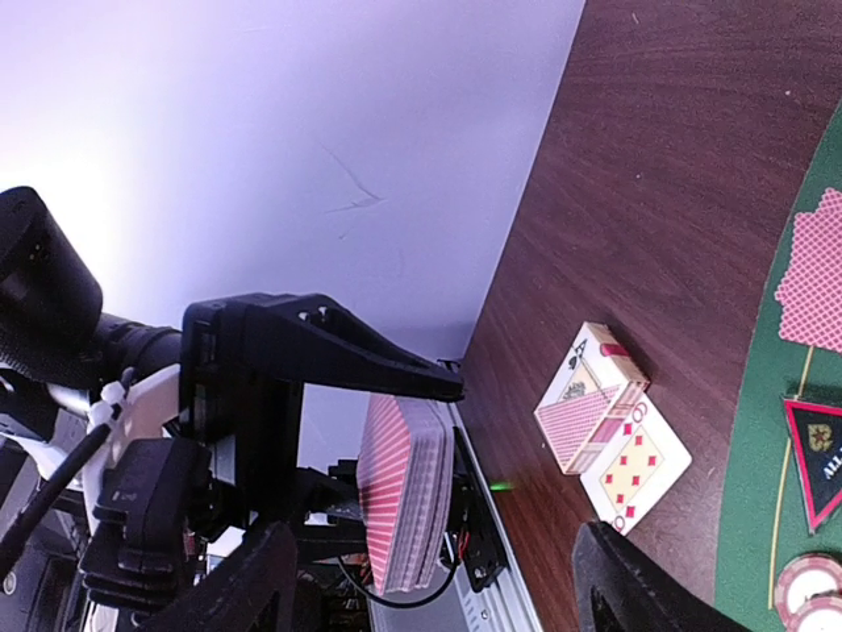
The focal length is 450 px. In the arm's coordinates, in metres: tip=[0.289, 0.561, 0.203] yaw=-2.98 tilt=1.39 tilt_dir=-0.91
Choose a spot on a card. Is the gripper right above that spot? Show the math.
Card: at (645, 457)
Spot straight below the gripper: (434, 552)
Gap right in the picture ≈ -0.096 m (as if seen from straight overhead; perspective puts the point's pixel right of the landing spot)
Gap up in the picture ≈ 0.061 m
Picture right, in the arm's axes = (cos(yaw), sin(yaw)) = (cos(-2.98), sin(-2.98)) = (-0.987, -0.161)
Picture up, in the arm's axes = (-sin(yaw), cos(yaw)) = (0.161, -0.987)
Move = gap right × picture right + gap up × picture up = -0.096 × (-0.987, -0.161) + 0.061 × (0.161, -0.987) = (0.105, -0.045) m
Goal = tip + move = (0.289, 0.561) + (0.105, -0.045) = (0.394, 0.516) m
Distance to move = √(0.105² + (-0.045)²) = 0.114 m
Lined up (within 0.02 m)? 0.114 ≥ 0.02, so no
